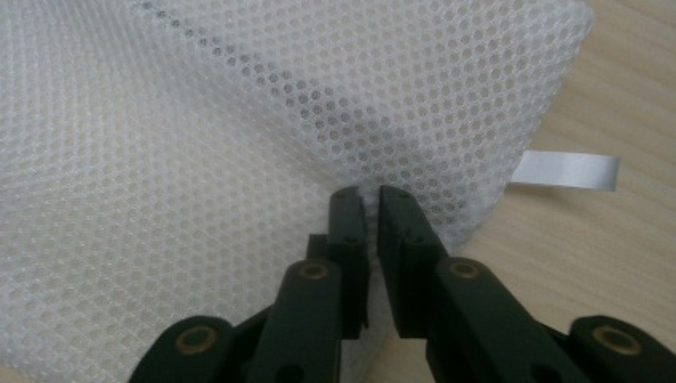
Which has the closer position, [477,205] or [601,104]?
[477,205]

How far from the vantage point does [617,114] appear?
12.6 cm

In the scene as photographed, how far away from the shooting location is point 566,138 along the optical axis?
127mm

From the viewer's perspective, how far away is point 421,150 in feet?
0.33

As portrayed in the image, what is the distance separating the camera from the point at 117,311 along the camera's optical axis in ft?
0.32

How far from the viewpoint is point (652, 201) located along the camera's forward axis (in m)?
0.12

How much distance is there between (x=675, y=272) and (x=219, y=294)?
156mm

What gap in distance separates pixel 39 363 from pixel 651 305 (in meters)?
0.19

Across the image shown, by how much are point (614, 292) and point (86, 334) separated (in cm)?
17.0

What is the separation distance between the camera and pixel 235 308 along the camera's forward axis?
98 millimetres

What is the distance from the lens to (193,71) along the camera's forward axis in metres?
0.11

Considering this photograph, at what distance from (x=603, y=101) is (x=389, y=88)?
0.09 meters

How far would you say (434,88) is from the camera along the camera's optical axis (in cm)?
10.3

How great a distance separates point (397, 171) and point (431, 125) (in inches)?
0.66

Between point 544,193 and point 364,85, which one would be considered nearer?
point 364,85

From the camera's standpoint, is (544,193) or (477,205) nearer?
(477,205)

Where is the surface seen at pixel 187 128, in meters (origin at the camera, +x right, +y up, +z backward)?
(-0.048, 0.020, -0.112)

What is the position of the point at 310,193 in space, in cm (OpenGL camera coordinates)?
(-0.8, -0.1, -10.8)

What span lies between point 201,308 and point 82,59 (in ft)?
0.30

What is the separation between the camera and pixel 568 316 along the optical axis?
0.401 ft

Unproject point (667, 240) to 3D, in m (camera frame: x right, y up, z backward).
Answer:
(0.118, -0.018, -0.123)
